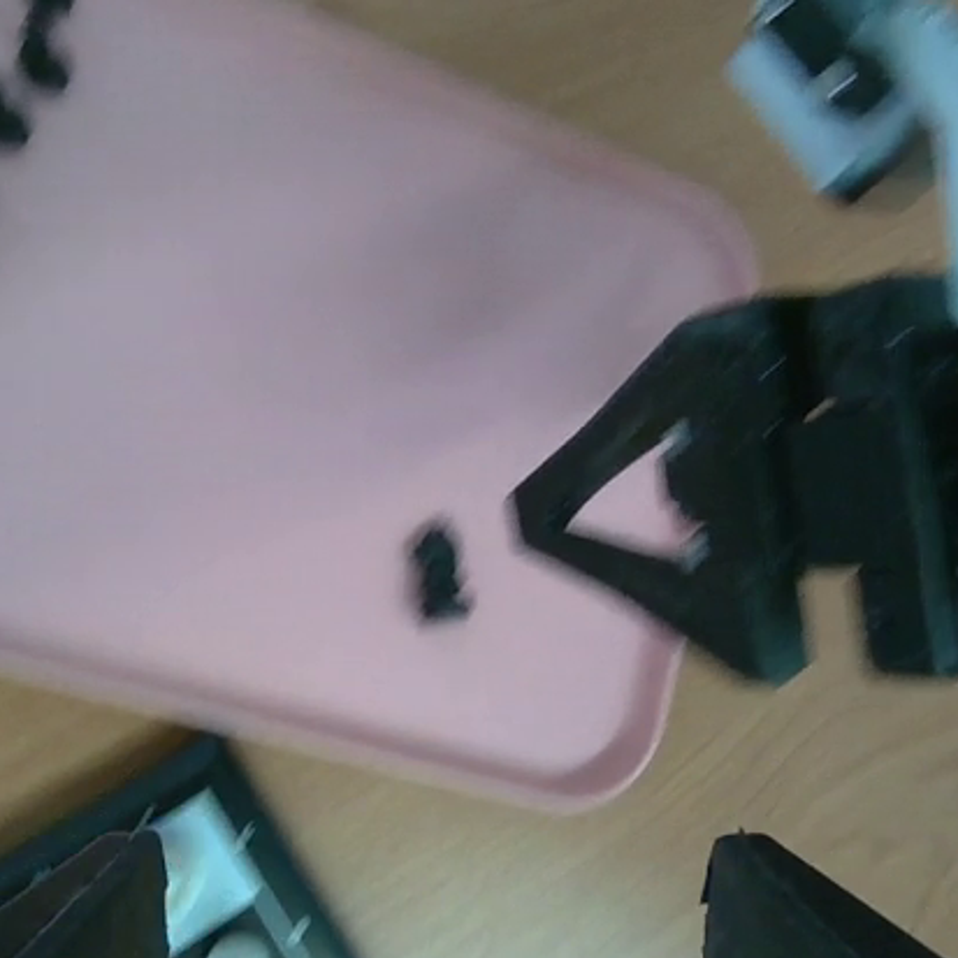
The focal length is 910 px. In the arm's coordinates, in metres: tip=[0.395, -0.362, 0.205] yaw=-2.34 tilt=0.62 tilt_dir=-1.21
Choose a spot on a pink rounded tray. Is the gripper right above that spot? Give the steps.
Pink rounded tray: pixel (298, 295)
Where the gripper would land: (259, 744)
Offset right in the picture: about 0.009 m
Offset up in the picture: about 0.143 m
Picture right, in the arm's axes = (cos(yaw), sin(yaw)) = (cos(-2.34), sin(-2.34)) = (-0.696, -0.718)
Picture up, in the arm's axes = (-sin(yaw), cos(yaw)) = (0.718, -0.696)
Move = offset right * picture right + offset up * picture up = 0.009 * (-0.696, -0.718) + 0.143 * (0.718, -0.696) = (0.096, -0.106) m
Target = tip + move = (0.395, -0.362) + (0.096, -0.106) = (0.491, -0.468) m
Length of the move = sqrt(0.096^2 + (-0.106)^2) = 0.143 m
Lined up (within 0.02 m)? 0.143 >= 0.02, so no
